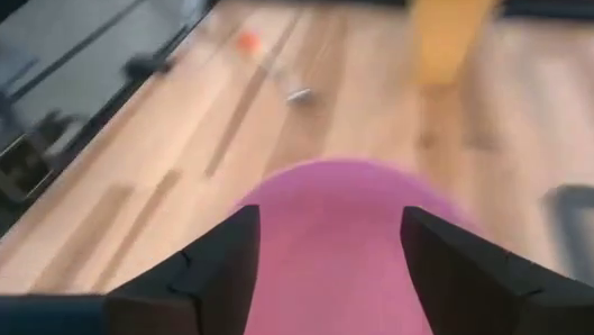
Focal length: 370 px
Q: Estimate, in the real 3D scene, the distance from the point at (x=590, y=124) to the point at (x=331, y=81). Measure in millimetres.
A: 266mm.
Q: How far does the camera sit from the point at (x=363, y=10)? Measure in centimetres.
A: 55.0cm.
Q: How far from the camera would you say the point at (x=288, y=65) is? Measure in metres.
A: 0.455m.
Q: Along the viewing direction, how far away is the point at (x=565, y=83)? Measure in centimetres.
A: 40.6cm.
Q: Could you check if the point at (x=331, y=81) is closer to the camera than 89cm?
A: Yes.
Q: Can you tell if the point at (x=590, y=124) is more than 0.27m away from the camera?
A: Yes.
